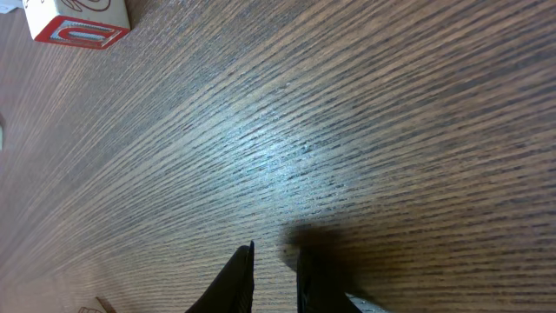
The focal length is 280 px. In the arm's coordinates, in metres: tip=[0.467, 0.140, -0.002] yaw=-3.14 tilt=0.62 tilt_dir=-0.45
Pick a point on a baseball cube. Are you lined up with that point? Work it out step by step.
Baseball cube: pixel (78, 23)
Going straight down, the gripper lands at: (286, 249)
Gap right in the picture ≈ -0.088 m
Gap up in the picture ≈ 0.084 m
Picture right, in the arm's axes = (cos(yaw), sin(yaw)) = (cos(-3.14), sin(-3.14)) = (-1.000, -0.002)
Picture up, in the arm's axes = (-sin(yaw), cos(yaw)) = (0.002, -1.000)
Move = gap right · picture right + gap up · picture up = -0.088 · (-1.000, -0.002) + 0.084 · (0.002, -1.000) = (0.088, -0.084) m
New position = tip + move = (0.467, 0.140) + (0.088, -0.084) = (0.555, 0.056) m
Distance to move = √(0.088² + (-0.084)²) = 0.122 m
Lined up (within 0.02 m)? 0.122 ≥ 0.02, so no
